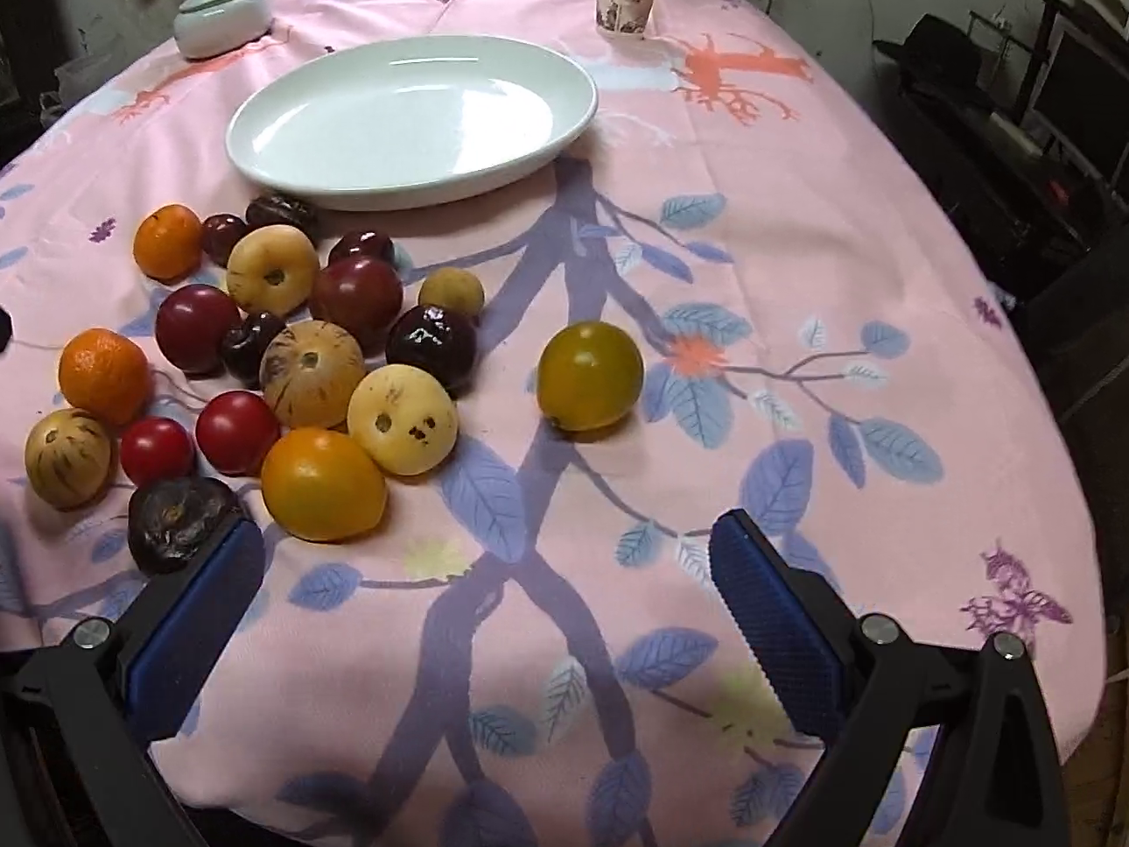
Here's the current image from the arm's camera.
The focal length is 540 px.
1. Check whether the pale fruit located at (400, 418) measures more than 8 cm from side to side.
No.
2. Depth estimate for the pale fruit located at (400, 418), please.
The pale fruit located at (400, 418) lies at roughly 17.7 cm from the camera.
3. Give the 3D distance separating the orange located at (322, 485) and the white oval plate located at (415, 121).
The distance of the orange located at (322, 485) from the white oval plate located at (415, 121) is about 29.1 cm.
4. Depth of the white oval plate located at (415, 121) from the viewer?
The white oval plate located at (415, 121) has a depth from the camera of 36.0 cm.
